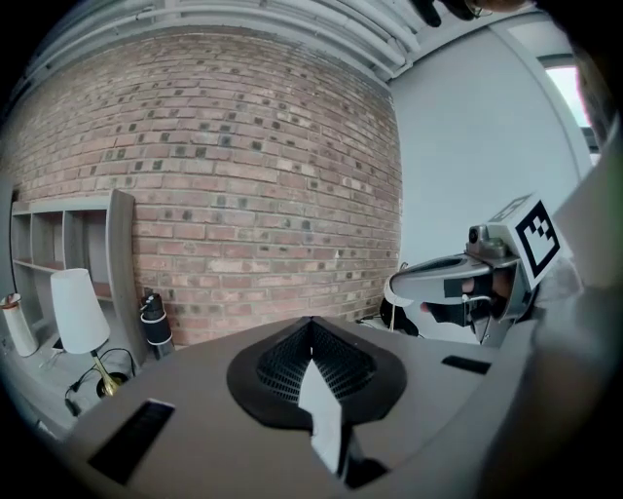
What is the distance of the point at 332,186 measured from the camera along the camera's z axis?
64.5 centimetres

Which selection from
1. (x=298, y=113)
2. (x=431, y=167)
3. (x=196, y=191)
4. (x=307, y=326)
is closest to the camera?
(x=307, y=326)

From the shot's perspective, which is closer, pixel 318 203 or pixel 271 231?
pixel 271 231

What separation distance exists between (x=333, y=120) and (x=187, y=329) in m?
1.168

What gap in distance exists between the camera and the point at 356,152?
27.28 inches

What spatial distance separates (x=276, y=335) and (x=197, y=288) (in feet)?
1.807

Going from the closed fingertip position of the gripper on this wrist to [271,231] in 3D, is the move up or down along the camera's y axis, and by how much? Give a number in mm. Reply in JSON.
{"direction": "up", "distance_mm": 116}

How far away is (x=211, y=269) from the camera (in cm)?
46.5

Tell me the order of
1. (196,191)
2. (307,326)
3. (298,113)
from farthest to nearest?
(298,113) > (196,191) > (307,326)

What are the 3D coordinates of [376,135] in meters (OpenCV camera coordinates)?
(0.412, -0.710, 0.752)

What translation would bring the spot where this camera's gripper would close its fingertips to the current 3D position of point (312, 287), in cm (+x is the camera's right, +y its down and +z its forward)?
(0.0, 12.4, 54.0)

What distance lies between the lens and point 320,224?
637 millimetres

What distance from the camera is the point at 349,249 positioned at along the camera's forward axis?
28.40 inches

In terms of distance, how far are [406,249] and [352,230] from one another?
0.464 meters

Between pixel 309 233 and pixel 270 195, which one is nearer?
pixel 270 195

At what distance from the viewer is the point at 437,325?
615 millimetres

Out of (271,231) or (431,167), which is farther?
(431,167)

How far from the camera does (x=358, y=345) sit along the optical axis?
0.197ft

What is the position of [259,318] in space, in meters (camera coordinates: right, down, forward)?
(-0.214, 0.291, 0.554)

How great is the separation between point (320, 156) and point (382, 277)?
0.767 m

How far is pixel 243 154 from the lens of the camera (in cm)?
46.9

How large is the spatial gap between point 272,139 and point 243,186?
0.232 meters

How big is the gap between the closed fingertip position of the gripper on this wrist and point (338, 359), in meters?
0.042

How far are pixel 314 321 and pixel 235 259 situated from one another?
1.606ft

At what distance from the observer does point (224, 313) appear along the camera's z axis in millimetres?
492

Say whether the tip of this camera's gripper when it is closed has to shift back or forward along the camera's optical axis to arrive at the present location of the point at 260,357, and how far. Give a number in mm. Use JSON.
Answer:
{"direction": "back", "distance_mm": 57}

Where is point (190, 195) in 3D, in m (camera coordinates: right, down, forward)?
(-0.419, -0.182, 0.408)
